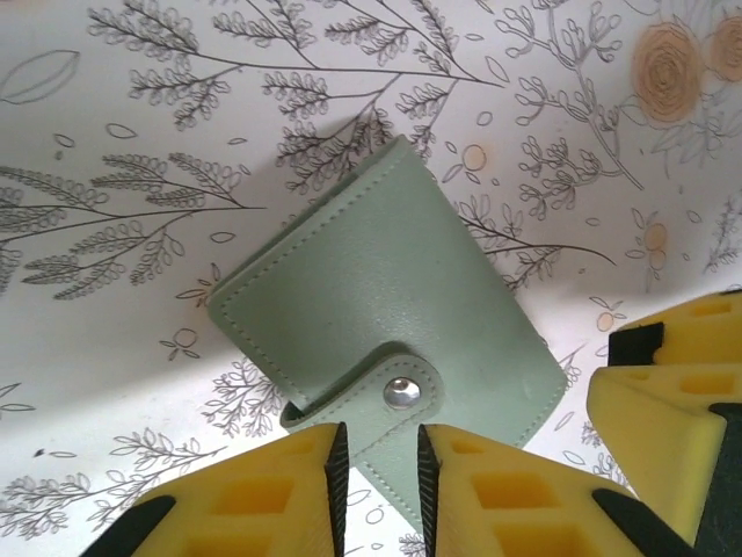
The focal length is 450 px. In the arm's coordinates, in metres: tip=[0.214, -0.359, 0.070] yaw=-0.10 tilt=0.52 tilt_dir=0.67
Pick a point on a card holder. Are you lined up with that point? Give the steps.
Card holder: at (375, 310)
Going straight down, the gripper lands at: (339, 396)
Error right in the image ~ 0.010 m
Error up in the image ~ 0.023 m
Image right, in the arm's axes = (cos(yaw), sin(yaw)) = (cos(-0.10), sin(-0.10)) = (0.995, -0.100)
Image up, in the arm's axes = (-sin(yaw), cos(yaw)) = (0.100, 0.995)
Move = error right * image right + error up * image up = 0.010 * (0.995, -0.100) + 0.023 * (0.100, 0.995) = (0.012, 0.022) m
Goal = tip + move = (0.214, -0.359) + (0.012, 0.022) = (0.226, -0.337) m
Distance to move = sqrt(0.012**2 + 0.022**2) = 0.025 m
Lined up (within 0.02 m)? 0.025 >= 0.02, so no
